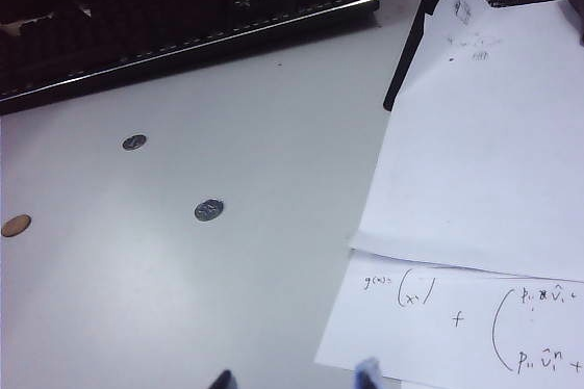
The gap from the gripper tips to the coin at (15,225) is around 32 cm.
